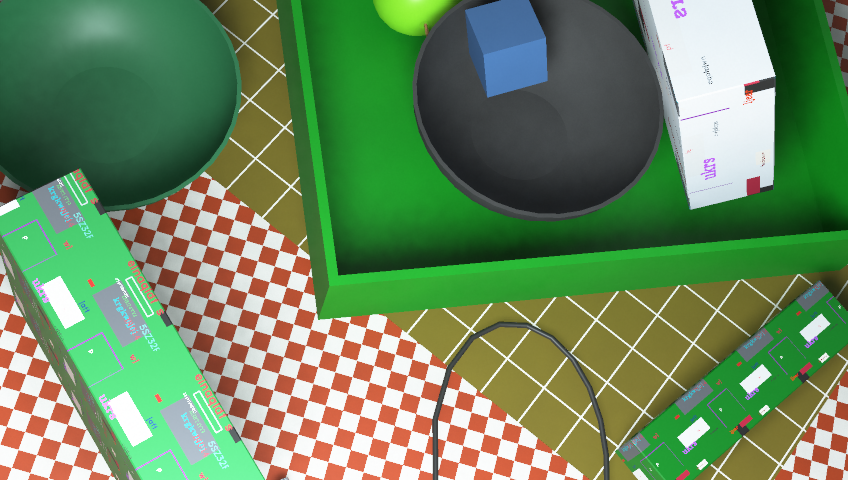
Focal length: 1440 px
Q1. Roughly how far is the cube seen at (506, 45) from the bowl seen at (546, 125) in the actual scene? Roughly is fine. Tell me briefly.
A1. My estimate is 4 inches.

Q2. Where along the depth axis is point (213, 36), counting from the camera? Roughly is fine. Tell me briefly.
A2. That's 40 inches.

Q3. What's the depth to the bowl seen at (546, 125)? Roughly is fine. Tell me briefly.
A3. Looks like 43 inches.

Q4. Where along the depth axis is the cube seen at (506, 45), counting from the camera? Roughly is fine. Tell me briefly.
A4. That's 40 inches.

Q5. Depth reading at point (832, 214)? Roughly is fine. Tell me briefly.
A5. Around 43 inches.

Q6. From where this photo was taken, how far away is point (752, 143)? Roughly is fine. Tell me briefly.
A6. Looks like 38 inches.

